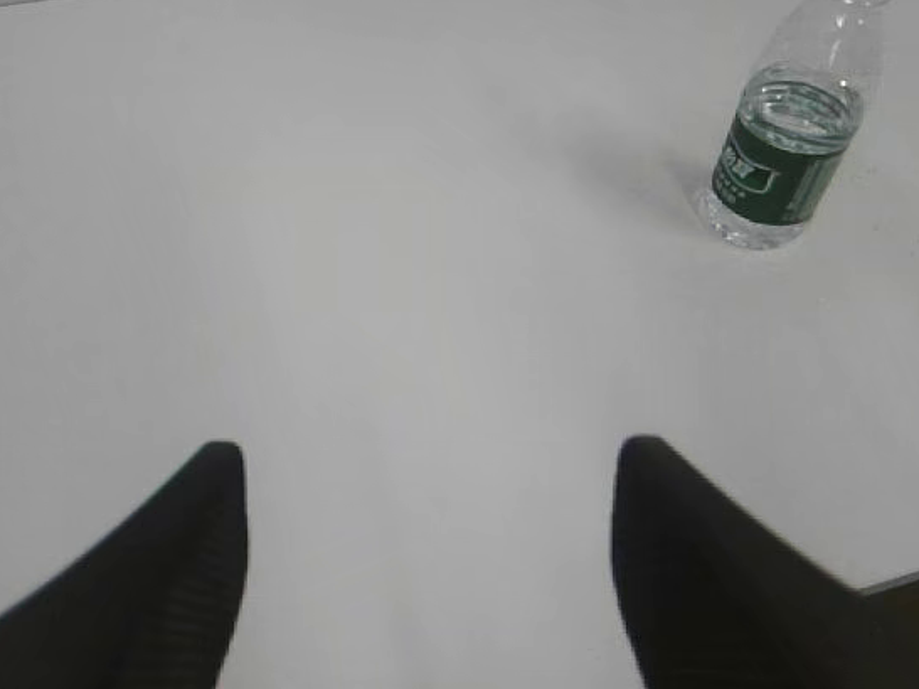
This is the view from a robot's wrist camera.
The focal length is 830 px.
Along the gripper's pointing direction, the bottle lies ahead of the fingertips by 32.7 cm.
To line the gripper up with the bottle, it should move 19.5 cm to the right and 0.1 cm up.
